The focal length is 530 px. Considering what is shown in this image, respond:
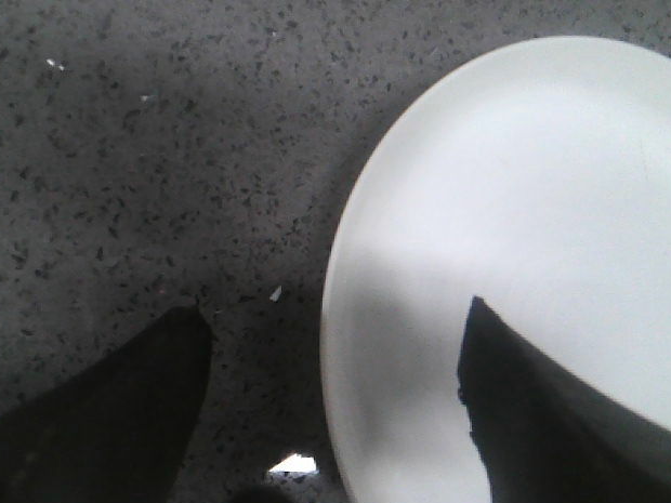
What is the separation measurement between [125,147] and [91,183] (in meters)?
0.013

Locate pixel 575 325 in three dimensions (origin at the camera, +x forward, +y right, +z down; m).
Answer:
(0.178, 0.079, 0.024)

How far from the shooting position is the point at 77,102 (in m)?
0.144

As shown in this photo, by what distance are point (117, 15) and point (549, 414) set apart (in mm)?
148

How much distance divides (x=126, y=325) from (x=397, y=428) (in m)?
0.080

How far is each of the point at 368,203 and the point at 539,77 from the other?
0.252ft

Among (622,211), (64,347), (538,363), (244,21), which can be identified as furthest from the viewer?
(622,211)

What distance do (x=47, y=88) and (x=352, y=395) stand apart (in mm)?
117

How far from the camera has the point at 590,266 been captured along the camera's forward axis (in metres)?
0.181

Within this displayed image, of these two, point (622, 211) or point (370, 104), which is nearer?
point (370, 104)

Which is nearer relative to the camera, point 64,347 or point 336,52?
point 64,347

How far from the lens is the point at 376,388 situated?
156 mm

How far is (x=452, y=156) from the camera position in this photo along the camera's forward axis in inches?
6.57

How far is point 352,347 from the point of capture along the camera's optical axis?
0.494 ft

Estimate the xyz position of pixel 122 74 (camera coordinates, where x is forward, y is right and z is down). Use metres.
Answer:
(0.148, -0.060, -0.050)

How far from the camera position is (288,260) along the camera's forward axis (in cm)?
15.5

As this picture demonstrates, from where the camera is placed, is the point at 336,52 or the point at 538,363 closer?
the point at 538,363

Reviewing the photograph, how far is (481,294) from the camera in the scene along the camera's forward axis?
17.0 cm

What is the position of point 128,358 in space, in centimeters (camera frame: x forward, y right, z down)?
(9.1, -3.5, 1.8)

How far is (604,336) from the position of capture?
18.0cm

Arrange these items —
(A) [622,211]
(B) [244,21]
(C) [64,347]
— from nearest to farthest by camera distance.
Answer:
1. (C) [64,347]
2. (B) [244,21]
3. (A) [622,211]

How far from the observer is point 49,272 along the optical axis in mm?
138
